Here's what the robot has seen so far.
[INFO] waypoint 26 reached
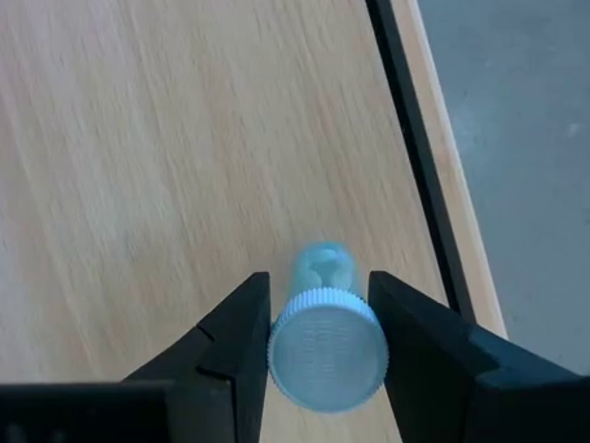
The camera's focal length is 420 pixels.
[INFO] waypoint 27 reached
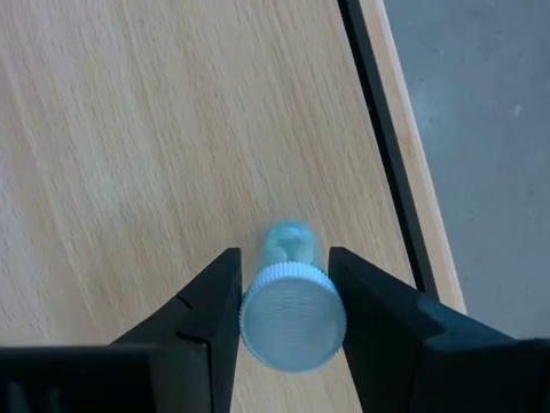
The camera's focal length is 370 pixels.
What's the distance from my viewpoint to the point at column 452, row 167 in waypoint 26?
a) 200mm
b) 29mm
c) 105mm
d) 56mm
a
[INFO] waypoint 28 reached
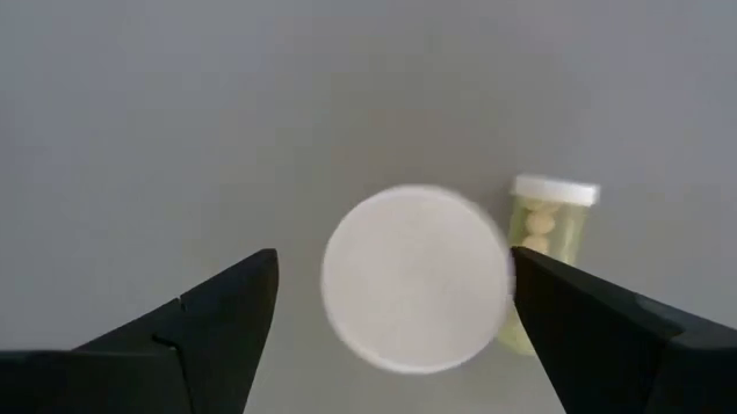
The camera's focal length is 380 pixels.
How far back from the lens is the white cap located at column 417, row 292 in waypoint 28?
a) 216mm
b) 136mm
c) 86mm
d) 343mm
c
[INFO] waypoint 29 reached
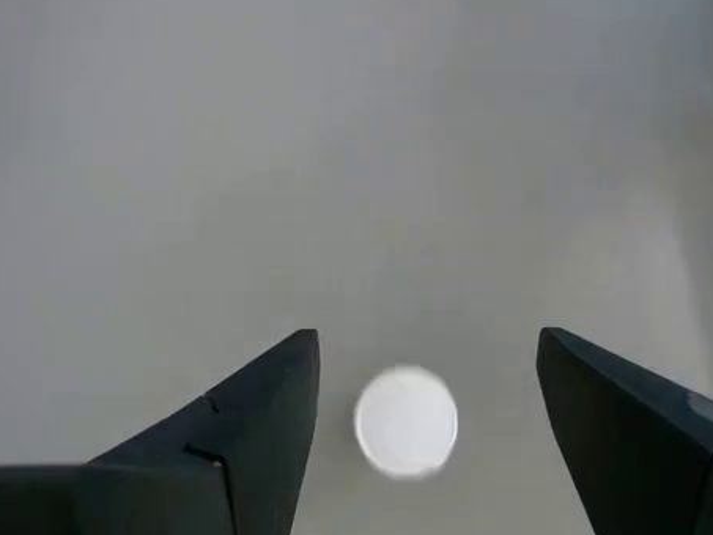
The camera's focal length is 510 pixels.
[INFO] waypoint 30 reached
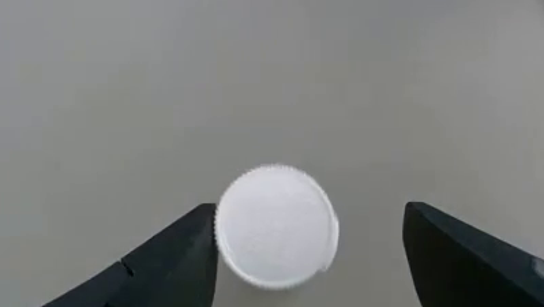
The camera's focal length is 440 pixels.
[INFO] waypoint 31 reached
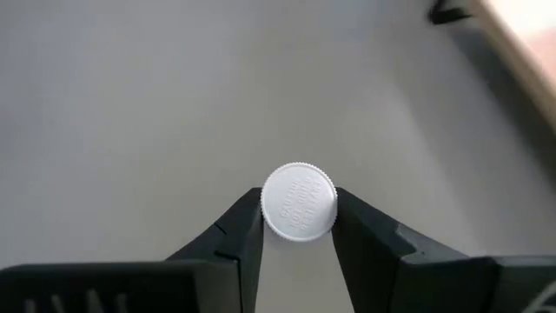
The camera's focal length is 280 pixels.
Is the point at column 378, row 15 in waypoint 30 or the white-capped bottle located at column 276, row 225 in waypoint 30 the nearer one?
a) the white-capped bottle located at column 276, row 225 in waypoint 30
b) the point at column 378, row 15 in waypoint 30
a
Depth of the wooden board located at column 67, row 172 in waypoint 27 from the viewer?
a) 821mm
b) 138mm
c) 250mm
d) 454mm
b
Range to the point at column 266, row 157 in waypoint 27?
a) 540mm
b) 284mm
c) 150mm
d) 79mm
c
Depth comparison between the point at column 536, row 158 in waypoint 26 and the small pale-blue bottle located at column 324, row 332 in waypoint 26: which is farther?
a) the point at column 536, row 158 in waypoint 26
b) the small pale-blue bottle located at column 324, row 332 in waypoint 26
a
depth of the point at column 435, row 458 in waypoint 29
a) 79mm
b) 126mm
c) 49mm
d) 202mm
b
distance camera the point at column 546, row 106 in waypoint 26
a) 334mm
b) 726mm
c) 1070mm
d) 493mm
c
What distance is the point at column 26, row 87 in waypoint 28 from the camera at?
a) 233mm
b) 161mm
b
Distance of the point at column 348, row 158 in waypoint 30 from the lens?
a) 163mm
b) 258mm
a
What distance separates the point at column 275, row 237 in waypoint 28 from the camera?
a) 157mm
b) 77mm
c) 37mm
a
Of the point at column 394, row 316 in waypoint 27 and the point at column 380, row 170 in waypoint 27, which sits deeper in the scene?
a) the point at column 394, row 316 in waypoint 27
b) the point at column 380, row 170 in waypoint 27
b
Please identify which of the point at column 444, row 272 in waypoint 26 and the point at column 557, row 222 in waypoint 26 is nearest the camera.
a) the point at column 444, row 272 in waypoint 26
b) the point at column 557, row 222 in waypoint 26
a
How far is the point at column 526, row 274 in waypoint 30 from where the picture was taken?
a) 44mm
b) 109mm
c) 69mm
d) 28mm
c
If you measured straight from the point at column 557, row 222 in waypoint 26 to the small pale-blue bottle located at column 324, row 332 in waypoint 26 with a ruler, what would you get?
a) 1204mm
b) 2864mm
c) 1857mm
a
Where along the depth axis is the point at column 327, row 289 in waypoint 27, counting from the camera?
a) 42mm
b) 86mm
b
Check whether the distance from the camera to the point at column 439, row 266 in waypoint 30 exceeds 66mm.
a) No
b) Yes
b
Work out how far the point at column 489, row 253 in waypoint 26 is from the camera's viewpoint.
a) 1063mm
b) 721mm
a
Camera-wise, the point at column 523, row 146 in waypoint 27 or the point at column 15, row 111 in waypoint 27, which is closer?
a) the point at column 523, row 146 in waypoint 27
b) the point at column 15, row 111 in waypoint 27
b
